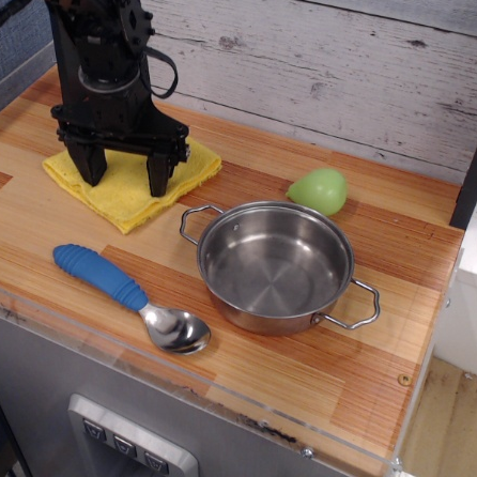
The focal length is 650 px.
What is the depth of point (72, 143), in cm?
47.9
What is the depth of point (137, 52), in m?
0.412
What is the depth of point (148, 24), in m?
0.422
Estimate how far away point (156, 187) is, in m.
0.495
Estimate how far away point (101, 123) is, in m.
0.458
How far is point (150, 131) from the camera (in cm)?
45.8
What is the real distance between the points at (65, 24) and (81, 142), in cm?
10.2
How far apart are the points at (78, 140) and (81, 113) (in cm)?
2.1
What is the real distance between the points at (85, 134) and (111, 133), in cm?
3.4
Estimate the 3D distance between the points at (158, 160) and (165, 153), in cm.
0.8
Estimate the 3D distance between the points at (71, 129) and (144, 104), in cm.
5.8
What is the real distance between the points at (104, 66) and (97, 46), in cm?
1.6
